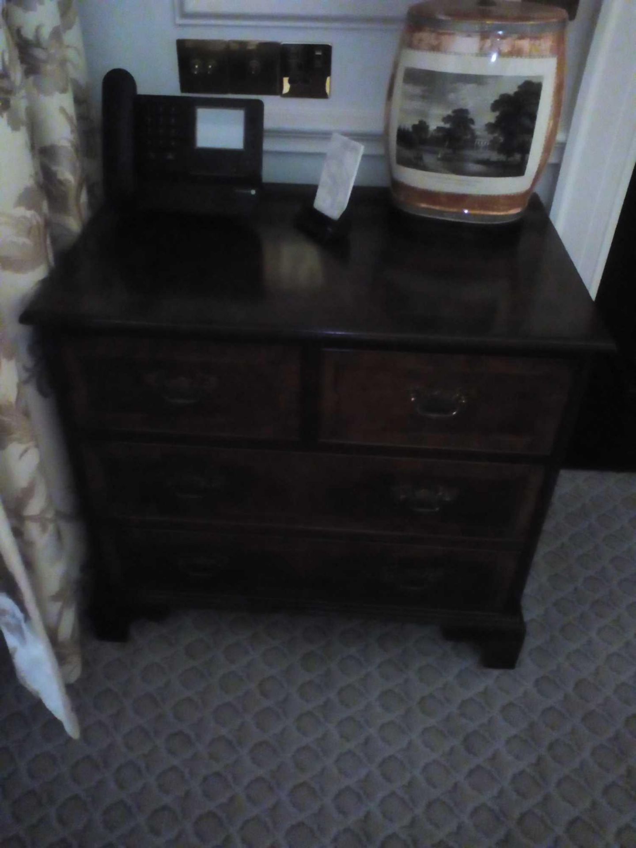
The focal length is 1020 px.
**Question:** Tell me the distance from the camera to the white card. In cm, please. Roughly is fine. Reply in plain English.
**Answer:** I'd estimate 150 centimetres.

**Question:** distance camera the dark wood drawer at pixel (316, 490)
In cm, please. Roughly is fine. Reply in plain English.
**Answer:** 153 centimetres or so.

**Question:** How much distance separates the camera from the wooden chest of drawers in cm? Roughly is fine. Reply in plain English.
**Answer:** Looks like 144 centimetres.

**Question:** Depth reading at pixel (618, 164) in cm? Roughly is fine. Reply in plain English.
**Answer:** That's 170 centimetres.

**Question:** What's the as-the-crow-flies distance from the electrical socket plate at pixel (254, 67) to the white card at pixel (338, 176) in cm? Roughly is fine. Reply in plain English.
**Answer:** Around 27 centimetres.

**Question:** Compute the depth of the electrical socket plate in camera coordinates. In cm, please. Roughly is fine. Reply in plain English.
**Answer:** The electrical socket plate sits about 162 centimetres away.

